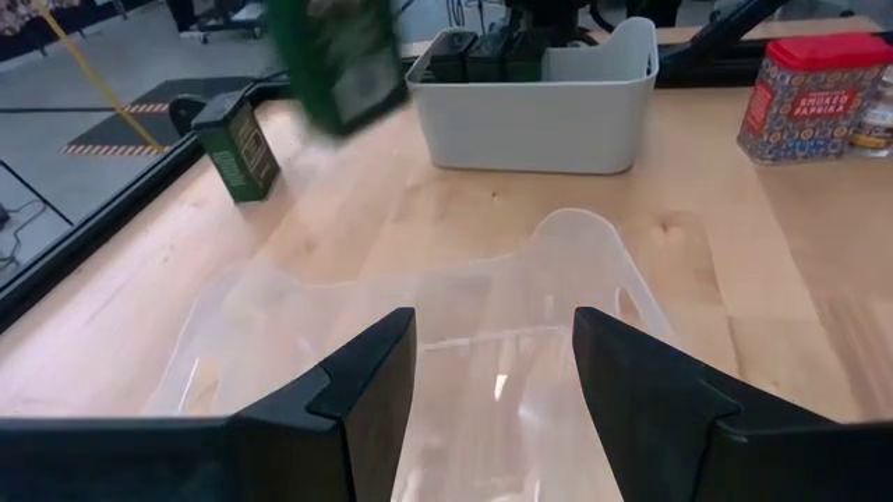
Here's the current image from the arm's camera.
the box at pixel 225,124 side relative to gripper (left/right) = left
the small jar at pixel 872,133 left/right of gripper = right
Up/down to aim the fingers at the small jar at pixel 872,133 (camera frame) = up
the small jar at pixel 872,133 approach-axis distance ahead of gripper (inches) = 9.7
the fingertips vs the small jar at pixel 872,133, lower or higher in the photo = lower
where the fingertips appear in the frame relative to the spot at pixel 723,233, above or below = below
